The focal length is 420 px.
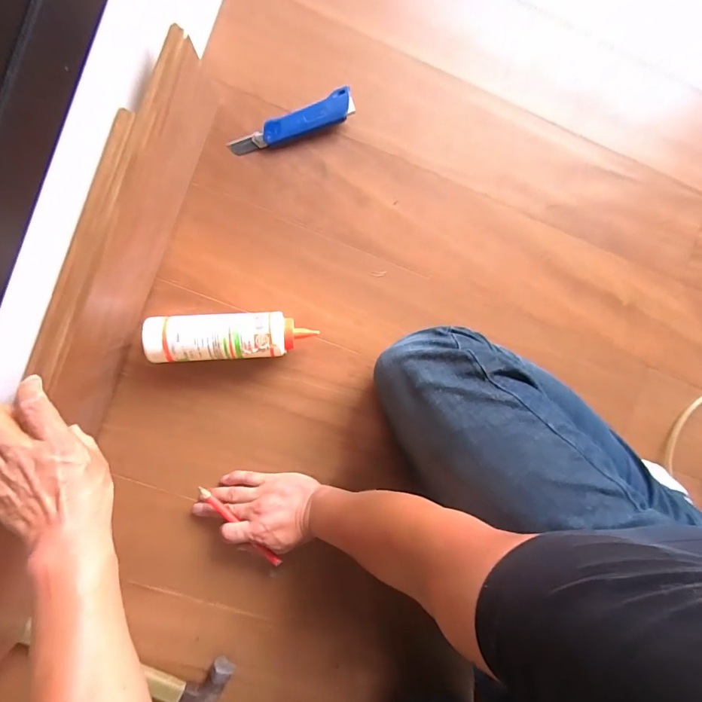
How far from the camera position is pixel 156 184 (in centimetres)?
47.5

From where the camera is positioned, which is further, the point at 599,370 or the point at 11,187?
the point at 599,370

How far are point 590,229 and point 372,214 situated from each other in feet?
1.109

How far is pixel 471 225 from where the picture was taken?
0.608 m

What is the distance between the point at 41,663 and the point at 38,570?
0.066m

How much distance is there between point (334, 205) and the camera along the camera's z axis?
59.0cm

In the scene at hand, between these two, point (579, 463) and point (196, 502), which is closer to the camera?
point (579, 463)

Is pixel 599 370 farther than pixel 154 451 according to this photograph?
Yes

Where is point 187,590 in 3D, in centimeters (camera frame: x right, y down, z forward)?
(-22.9, 33.8, 59.7)

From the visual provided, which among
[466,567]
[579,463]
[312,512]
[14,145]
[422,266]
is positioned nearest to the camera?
[466,567]

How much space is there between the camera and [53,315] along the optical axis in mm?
433

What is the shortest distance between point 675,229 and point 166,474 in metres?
0.844

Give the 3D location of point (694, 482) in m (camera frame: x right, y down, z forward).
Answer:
(0.555, 0.212, 0.684)

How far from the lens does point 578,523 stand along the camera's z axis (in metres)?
0.396

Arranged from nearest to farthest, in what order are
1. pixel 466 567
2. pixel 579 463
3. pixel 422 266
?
pixel 466 567
pixel 579 463
pixel 422 266

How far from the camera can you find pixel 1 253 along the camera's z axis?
345 mm

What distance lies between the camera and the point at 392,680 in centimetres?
62.4

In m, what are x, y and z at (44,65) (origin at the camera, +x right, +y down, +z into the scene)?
(-0.232, -0.216, 0.320)

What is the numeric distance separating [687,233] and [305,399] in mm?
646

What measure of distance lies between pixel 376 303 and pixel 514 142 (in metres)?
0.308

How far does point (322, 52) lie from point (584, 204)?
0.440 metres

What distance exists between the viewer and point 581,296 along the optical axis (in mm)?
638

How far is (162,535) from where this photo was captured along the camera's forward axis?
1.904ft
